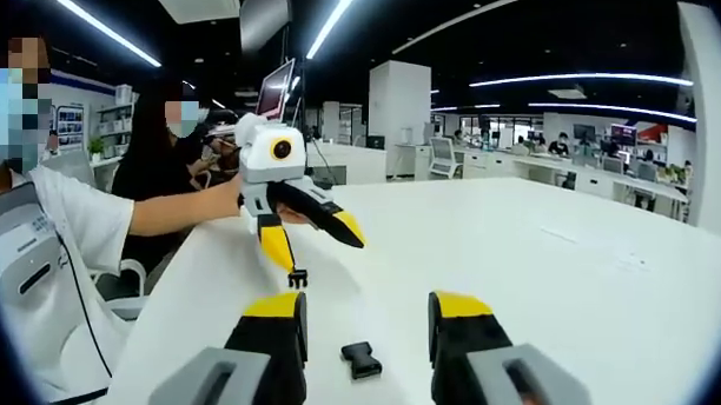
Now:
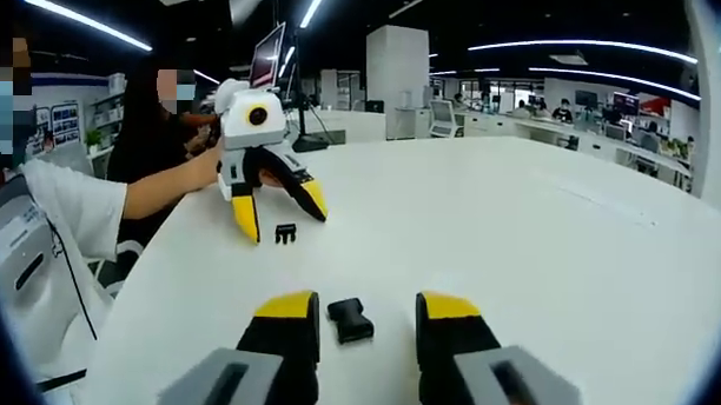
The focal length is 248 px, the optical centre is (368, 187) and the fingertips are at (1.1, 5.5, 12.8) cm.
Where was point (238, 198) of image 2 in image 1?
[268, 228]
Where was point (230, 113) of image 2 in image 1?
[254, 146]
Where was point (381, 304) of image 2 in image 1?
[390, 346]
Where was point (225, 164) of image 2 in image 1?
[248, 196]
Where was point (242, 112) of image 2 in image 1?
[266, 145]
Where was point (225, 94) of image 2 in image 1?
[246, 127]
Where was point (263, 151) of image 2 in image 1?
[285, 186]
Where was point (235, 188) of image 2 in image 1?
[261, 220]
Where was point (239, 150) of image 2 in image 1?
[262, 183]
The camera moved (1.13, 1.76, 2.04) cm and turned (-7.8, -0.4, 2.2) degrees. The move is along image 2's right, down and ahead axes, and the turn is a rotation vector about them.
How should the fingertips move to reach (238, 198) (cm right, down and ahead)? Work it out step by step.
Match in image 1: (268, 228)
Lens distortion: too large to triangulate
Depth ~ 21.5 cm
Right of the camera ~ -12.5 cm
Down from the camera ~ 1.1 cm
Offset = (right, down, depth) - fingertips = (-12.5, 1.1, 21.5) - (1.1, 5.5, 12.8) = (-13.6, -4.4, 8.7) cm
Would closing now pinch that exact spot? no
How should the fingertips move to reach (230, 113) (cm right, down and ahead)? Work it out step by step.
Match in image 1: (254, 146)
Lens distortion: too large to triangulate
Depth ~ 23.2 cm
Right of the camera ~ -15.1 cm
Down from the camera ~ -8.1 cm
Offset = (right, down, depth) - fingertips = (-15.1, -8.1, 23.2) - (1.1, 5.5, 12.8) = (-16.2, -13.6, 10.4) cm
Would closing now pinch that exact spot? no
